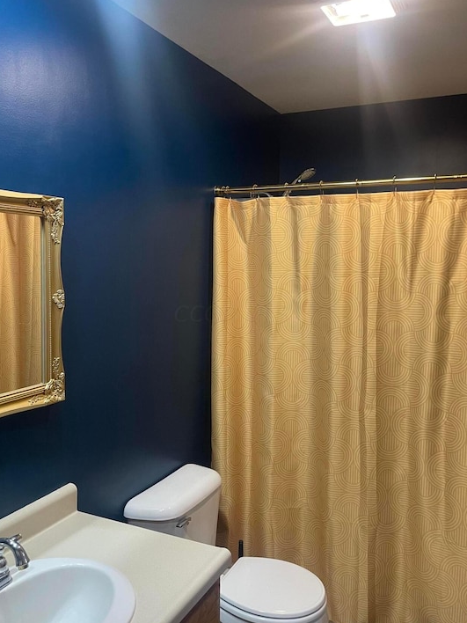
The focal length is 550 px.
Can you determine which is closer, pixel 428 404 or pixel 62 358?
pixel 62 358

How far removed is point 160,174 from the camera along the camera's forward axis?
204 cm

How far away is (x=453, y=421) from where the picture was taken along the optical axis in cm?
216

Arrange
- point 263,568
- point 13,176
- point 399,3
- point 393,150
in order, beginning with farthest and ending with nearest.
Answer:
point 393,150, point 263,568, point 399,3, point 13,176

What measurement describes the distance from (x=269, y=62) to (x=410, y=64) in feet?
1.90

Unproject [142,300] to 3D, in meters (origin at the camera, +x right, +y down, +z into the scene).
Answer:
(-0.32, -0.04, 1.97)

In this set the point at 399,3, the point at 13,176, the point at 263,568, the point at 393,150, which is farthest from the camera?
the point at 393,150

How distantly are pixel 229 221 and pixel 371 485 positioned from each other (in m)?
1.27

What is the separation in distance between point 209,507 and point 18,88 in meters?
1.55

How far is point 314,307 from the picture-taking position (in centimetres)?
232

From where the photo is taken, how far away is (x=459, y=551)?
7.18ft

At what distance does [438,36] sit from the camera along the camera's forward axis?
1.98 meters

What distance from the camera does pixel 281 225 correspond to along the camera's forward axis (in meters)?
2.35

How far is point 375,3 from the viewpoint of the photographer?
173 cm

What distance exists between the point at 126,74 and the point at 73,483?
1.33 metres

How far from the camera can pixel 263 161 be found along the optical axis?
2928mm

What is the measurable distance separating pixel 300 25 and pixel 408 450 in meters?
1.65

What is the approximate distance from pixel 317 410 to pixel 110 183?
1.26 metres

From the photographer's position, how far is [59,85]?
5.13ft

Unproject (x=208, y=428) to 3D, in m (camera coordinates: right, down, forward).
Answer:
(-0.11, 0.53, 2.50)

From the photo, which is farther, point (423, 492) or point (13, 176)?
point (423, 492)

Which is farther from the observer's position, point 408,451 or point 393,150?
point 393,150

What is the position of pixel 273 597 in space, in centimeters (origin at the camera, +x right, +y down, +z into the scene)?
(14, 98, 189)
